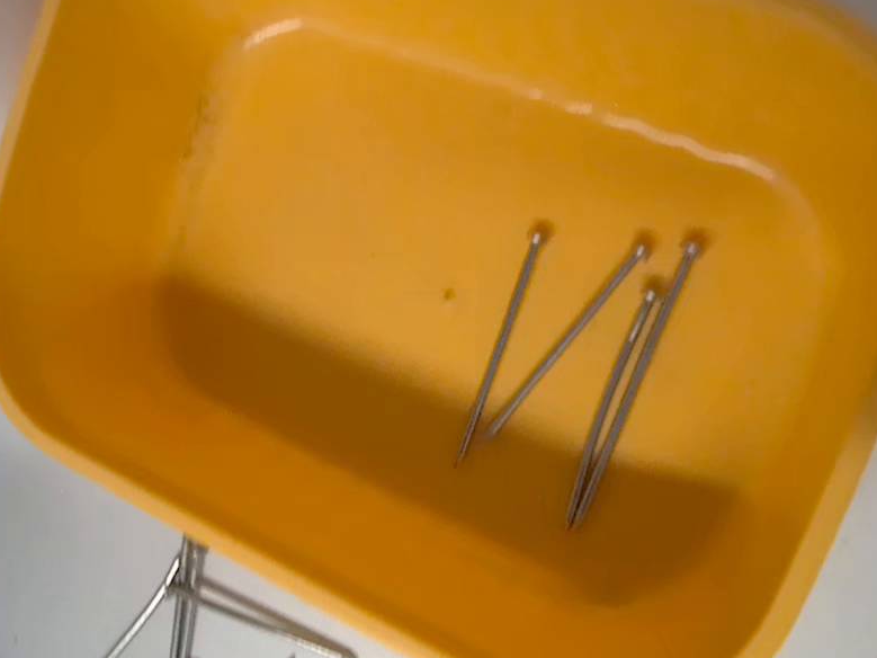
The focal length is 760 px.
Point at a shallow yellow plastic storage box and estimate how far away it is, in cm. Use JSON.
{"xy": [343, 72], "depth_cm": 25.9}
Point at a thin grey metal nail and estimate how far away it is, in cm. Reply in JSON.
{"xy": [538, 232], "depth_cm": 24.2}
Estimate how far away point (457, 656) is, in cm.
18.4
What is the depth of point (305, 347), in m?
0.263
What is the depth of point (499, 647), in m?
0.198
